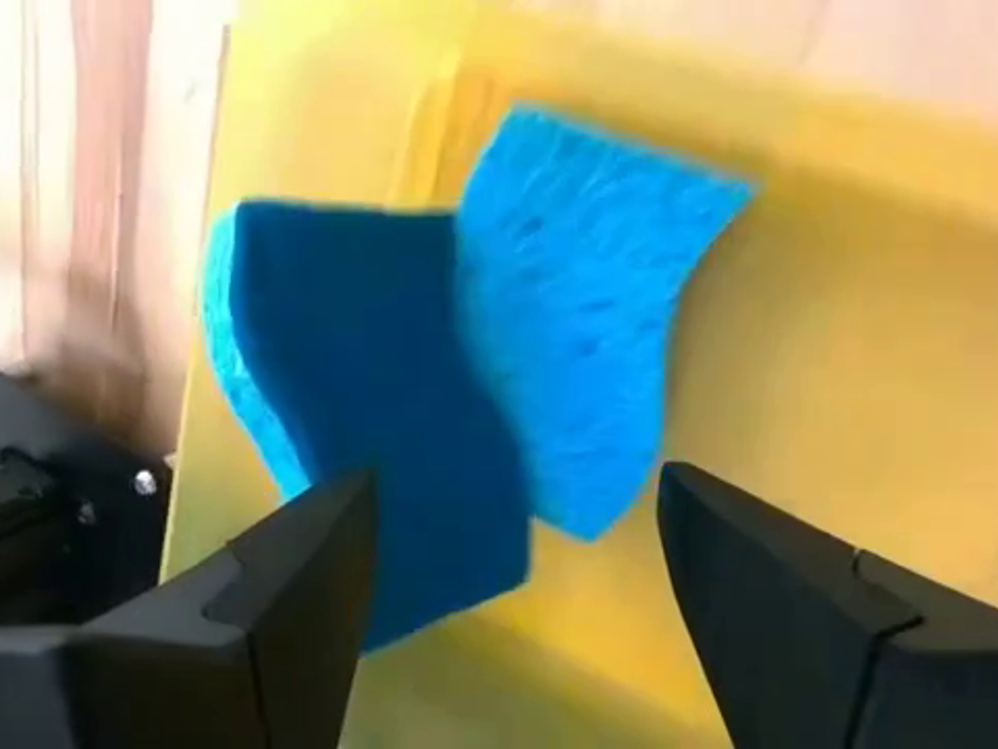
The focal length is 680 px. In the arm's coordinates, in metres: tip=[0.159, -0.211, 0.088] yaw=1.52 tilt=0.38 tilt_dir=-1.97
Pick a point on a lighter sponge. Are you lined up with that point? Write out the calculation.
Lighter sponge: pixel (599, 313)
Spot straight below the gripper: (595, 411)
Offset right in the image ≈ 0.000 m
Offset up in the image ≈ 0.024 m
Image right, in the arm's axes = (cos(yaw), sin(yaw)) = (cos(1.52), sin(1.52)) = (0.051, 0.999)
Image up, in the arm's axes = (-sin(yaw), cos(yaw)) = (-0.999, 0.051)
Move = offset right * image right + offset up * image up = 0.000 * (0.051, 0.999) + 0.024 * (-0.999, 0.051) = (-0.024, 0.001) m
Target = tip + move = (0.159, -0.211) + (-0.024, 0.001) = (0.135, -0.210) m
Distance to move = sqrt((-0.024)^2 + 0.001^2) = 0.024 m
Lined up (within 0.02 m)? 0.024 >= 0.02, so no
